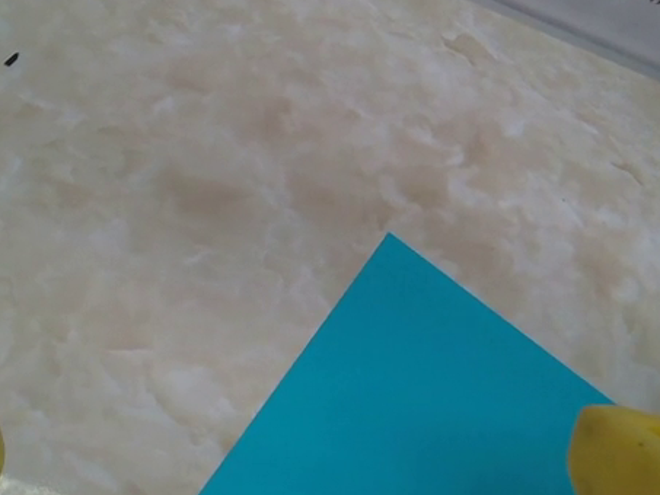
the spot at <433, 361> depth value: 33.7 centimeters.
measured depth of the spot at <56, 322>: 28.2 centimeters.
deeper object, the spot at <427, 411> vs the spot at <388, 185>: The spot at <388, 185>.
closest to lens, the spot at <583, 25> or the spot at <299, 261>: The spot at <299, 261>.
d(the spot at <26, 358>, the spot at <433, 361>): 21.8 centimeters.
the spot at <26, 358> distance from viewpoint: 27.1 centimeters.
